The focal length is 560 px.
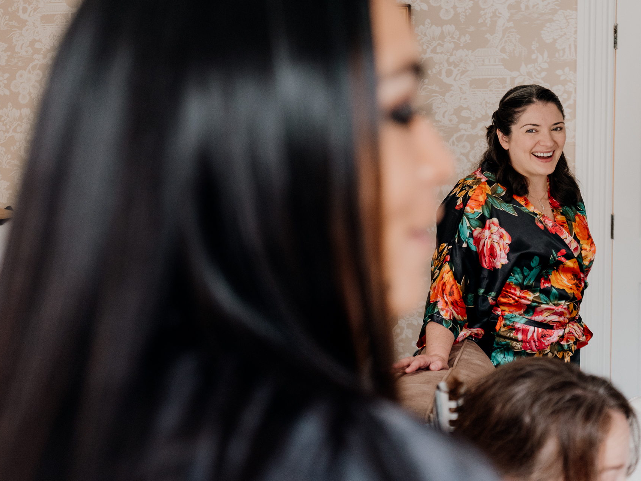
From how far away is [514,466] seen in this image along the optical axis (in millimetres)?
887

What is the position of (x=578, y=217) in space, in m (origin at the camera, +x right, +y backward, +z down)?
(0.85, -1.87, -0.08)

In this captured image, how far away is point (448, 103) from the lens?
2609mm

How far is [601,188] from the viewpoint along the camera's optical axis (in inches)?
99.2

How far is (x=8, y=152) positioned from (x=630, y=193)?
315 centimetres

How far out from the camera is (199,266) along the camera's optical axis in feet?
0.90

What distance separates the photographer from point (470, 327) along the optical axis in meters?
1.72

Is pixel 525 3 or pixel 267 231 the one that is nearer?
pixel 267 231

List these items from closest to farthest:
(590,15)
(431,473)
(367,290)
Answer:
(431,473)
(367,290)
(590,15)

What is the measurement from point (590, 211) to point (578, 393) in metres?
1.80

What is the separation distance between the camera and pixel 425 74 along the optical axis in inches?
14.9

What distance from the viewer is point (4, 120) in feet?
9.92

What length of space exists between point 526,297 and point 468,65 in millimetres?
1320

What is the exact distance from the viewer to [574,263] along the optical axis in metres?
1.75

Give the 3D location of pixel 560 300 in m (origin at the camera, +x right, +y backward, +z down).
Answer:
(0.72, -1.70, 0.18)

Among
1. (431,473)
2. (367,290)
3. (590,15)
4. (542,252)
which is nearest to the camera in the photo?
(431,473)

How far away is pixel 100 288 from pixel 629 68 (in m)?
2.77

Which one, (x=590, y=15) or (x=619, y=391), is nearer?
(x=619, y=391)

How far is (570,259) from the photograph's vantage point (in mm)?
1747

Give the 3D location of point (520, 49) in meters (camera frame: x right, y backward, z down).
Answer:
(0.90, -2.55, -0.86)

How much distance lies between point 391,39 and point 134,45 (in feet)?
0.47

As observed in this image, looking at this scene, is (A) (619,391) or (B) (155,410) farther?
(A) (619,391)

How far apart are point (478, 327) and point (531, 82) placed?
138 centimetres
